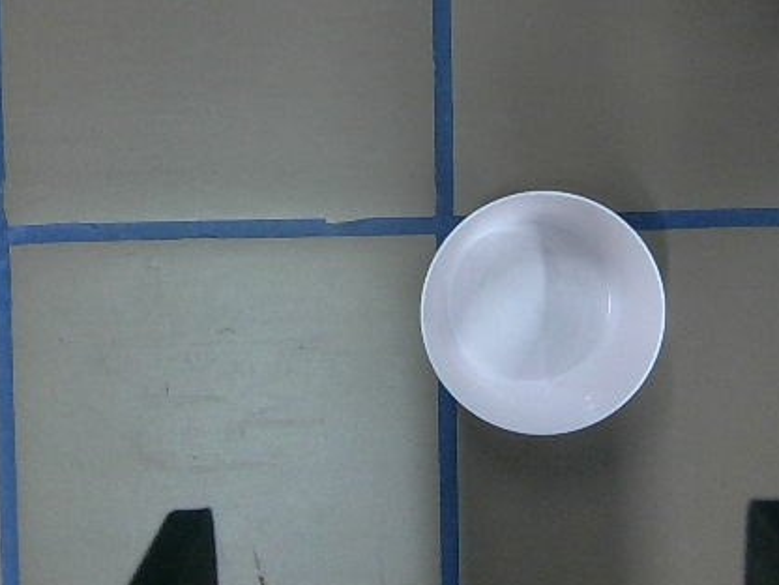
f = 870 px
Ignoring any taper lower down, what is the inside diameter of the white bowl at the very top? 106 mm
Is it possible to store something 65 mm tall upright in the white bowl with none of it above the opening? No
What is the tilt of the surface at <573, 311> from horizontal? 3°
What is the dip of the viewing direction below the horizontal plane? 83°
